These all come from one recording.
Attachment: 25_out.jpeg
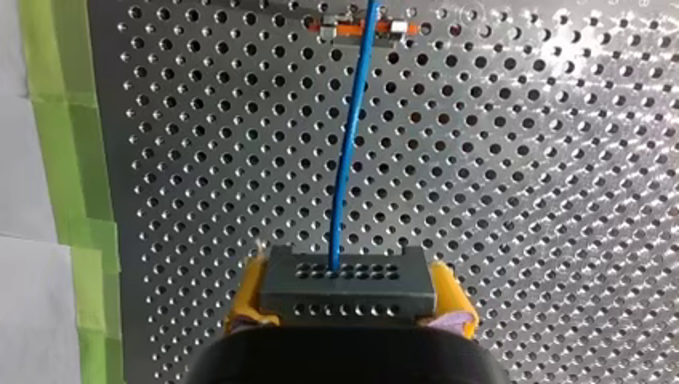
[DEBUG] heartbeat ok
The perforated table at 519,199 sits 36.8 centimeters from the camera.
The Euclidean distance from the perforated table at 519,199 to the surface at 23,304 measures 43.2 centimeters.
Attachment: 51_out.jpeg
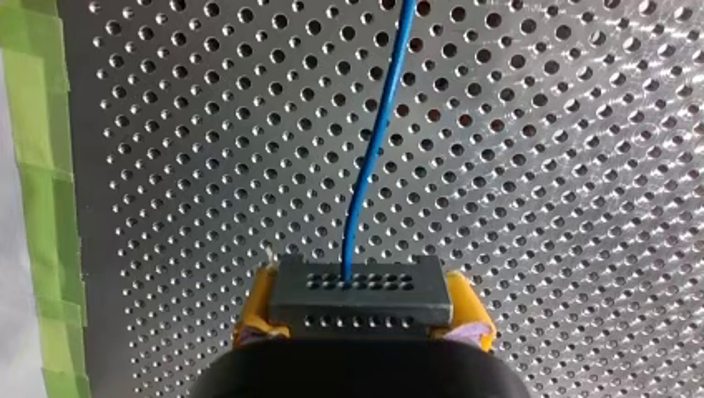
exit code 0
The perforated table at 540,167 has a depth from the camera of 32.6 centimeters.
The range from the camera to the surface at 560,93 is 30.1 centimeters.
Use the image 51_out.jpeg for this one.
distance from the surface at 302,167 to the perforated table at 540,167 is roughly 15.6 centimeters
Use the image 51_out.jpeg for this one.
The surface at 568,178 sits 32.8 centimeters from the camera.
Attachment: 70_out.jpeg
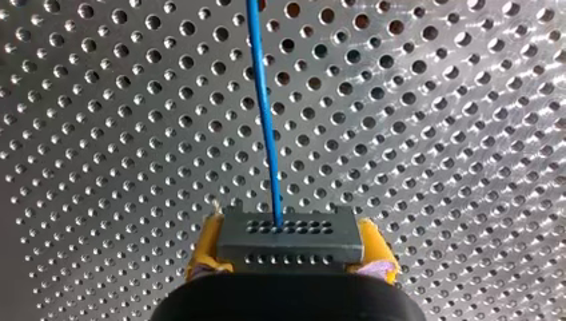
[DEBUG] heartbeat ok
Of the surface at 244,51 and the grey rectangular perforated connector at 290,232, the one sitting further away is the surface at 244,51.
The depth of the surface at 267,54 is 24.5 centimeters.
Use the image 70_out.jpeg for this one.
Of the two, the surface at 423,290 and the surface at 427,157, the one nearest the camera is the surface at 427,157.
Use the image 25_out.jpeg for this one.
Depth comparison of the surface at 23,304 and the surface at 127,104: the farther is the surface at 23,304.
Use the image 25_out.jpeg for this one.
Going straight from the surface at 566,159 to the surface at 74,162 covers 37.3 centimeters.
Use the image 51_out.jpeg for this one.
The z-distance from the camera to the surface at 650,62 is 28.8 centimeters.
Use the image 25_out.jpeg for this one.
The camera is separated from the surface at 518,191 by 36.6 centimeters.
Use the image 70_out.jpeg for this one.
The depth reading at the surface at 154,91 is 26.3 centimeters.
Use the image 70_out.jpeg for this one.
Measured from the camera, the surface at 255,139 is 27.5 centimeters away.
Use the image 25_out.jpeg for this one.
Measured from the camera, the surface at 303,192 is 37.8 centimeters away.
